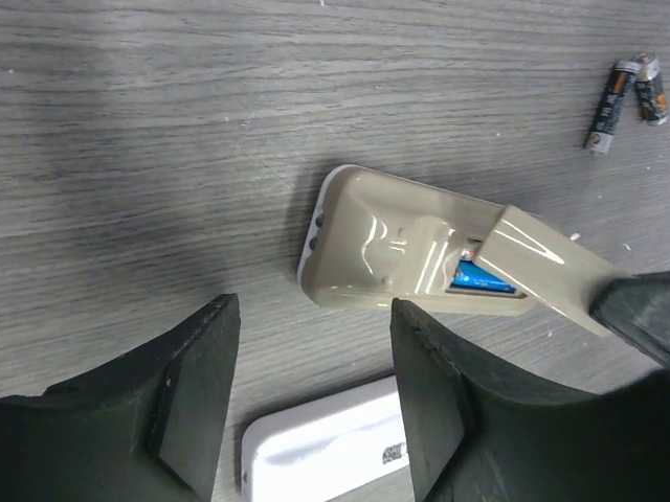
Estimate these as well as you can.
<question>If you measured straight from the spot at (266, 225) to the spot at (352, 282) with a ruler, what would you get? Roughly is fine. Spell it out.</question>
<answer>three centimetres</answer>
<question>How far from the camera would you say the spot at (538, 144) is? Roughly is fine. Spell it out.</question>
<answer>twenty-one centimetres</answer>
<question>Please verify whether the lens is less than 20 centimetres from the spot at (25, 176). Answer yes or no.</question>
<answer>yes</answer>
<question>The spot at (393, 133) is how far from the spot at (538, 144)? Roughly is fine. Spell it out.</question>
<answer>eight centimetres</answer>
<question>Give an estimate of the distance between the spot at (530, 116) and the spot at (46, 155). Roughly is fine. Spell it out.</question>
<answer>eighteen centimetres</answer>
